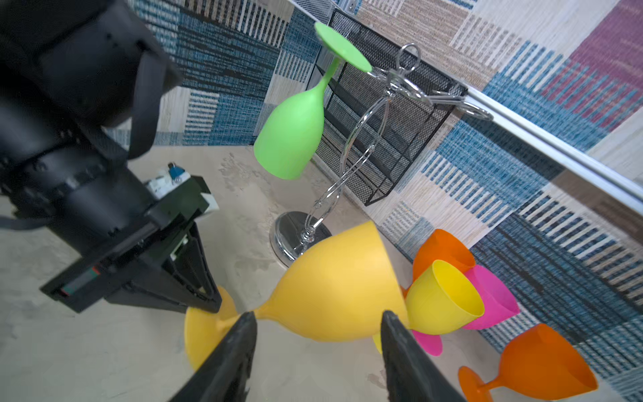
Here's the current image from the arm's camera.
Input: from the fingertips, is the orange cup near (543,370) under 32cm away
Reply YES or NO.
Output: NO
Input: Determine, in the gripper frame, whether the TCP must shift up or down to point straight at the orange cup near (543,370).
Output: down
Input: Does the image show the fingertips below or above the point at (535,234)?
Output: below
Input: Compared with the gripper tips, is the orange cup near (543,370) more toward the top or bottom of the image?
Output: bottom
